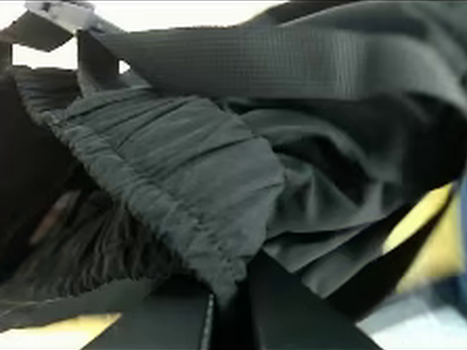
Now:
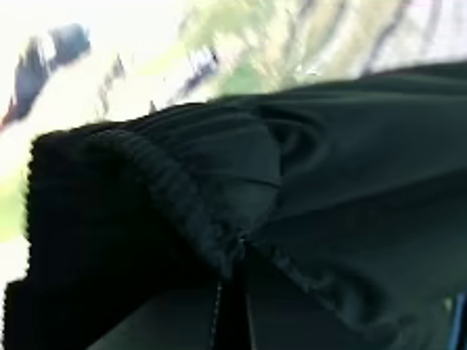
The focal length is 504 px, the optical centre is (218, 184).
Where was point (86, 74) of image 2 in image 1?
out of view
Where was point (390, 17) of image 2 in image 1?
out of view
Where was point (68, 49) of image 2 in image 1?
out of view
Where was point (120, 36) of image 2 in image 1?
out of view
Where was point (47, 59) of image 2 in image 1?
out of view
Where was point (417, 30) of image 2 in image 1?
out of view
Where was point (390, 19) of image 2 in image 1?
out of view
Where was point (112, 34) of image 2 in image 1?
out of view
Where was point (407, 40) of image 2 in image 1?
out of view
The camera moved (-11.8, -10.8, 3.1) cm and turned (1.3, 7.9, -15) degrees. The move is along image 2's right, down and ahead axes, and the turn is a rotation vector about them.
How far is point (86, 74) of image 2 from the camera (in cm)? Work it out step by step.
In image 1: out of view, so can't triangulate
Estimated depth ≈ 29.0 cm
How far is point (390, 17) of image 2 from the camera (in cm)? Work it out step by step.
In image 1: out of view, so can't triangulate
Estimated depth ≈ 45.9 cm
